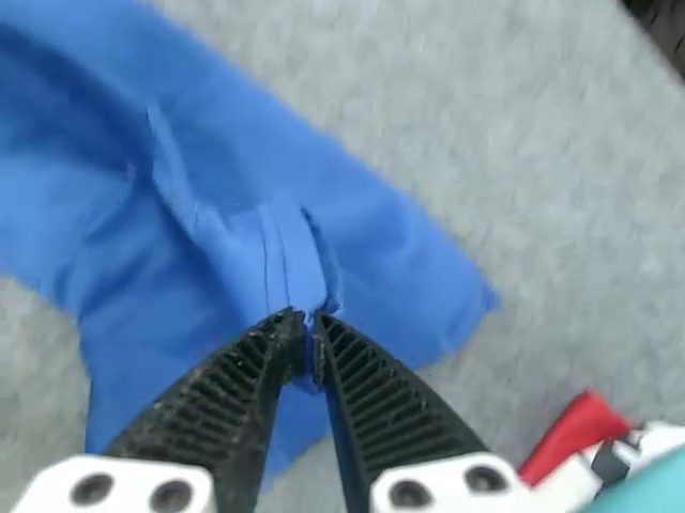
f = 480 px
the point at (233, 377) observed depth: 10.3 centimetres
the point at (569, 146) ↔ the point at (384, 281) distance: 15.8 centimetres
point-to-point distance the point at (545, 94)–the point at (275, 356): 28.7 centimetres
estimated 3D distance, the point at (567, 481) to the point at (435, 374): 9.6 centimetres
